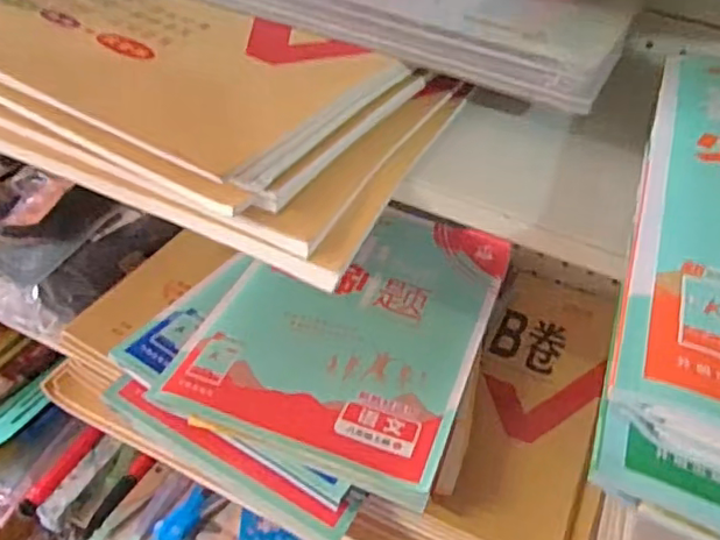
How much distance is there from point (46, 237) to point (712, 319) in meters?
0.578

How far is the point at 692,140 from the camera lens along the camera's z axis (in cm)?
32.3

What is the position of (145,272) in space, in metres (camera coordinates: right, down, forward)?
(-0.195, 0.003, 0.610)

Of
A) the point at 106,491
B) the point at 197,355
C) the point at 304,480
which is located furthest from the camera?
the point at 106,491

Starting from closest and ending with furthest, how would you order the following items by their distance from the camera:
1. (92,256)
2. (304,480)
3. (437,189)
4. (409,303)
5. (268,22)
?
(437,189) < (268,22) < (304,480) < (409,303) < (92,256)

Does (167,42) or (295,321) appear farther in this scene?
(295,321)

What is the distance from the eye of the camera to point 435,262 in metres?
0.611

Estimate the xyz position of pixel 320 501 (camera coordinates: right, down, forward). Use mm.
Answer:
(-26, 153, 445)

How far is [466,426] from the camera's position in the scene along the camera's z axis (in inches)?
19.16

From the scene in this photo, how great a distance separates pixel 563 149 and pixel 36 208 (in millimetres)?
492

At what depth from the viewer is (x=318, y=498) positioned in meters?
0.446

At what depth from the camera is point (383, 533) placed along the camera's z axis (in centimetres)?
49.1

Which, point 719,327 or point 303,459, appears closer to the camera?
point 719,327

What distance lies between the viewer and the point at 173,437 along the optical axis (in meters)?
0.478

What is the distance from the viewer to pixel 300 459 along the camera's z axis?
1.489 feet

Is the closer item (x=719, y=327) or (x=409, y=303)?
(x=719, y=327)

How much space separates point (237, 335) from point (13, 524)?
1066 millimetres

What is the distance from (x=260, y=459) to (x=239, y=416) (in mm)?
33

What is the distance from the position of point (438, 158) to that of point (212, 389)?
0.236 metres

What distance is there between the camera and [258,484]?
0.463 meters

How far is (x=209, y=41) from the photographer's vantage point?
370mm

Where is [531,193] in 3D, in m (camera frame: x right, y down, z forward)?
(0.089, -0.039, 0.347)

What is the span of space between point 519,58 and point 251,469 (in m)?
0.315
